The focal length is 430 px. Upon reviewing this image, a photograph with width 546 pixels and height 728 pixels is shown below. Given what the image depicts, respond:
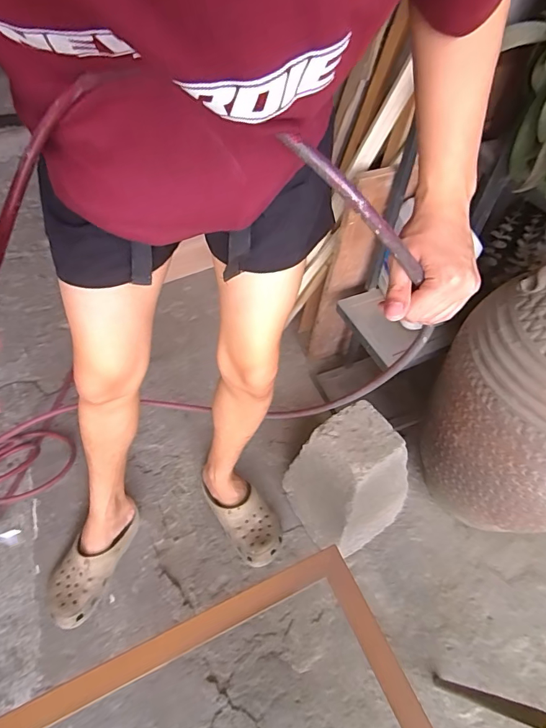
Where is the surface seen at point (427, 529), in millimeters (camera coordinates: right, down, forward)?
(352, 376, 1000)

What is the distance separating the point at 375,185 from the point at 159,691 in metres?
1.007

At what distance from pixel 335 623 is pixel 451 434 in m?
0.450

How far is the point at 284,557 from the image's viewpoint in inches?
37.83

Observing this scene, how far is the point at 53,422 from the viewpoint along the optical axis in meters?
1.120

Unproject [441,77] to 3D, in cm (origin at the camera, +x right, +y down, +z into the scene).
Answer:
(13.7, -23.3, 35.3)

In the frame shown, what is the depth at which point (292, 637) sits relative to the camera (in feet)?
2.821

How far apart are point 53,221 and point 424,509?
3.129ft

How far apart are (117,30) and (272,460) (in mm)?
968

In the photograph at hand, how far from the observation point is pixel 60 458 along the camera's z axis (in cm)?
106.0

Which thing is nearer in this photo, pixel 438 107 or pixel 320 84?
pixel 320 84

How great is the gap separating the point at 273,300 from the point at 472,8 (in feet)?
1.148

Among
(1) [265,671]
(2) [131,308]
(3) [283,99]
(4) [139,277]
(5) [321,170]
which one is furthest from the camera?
(1) [265,671]

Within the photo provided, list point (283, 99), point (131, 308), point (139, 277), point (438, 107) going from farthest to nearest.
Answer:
point (131, 308), point (139, 277), point (438, 107), point (283, 99)

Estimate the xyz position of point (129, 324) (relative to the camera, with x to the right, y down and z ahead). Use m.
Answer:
(-0.201, -0.055, 0.596)

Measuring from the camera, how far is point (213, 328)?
53.41 inches

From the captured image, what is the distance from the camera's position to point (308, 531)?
3.157 feet

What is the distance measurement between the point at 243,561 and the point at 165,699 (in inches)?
10.57

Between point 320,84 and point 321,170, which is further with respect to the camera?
point 321,170

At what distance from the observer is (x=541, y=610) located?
906 millimetres

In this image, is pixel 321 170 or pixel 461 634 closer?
pixel 321 170

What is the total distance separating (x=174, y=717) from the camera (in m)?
0.772

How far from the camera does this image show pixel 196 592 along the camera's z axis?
35.35 inches
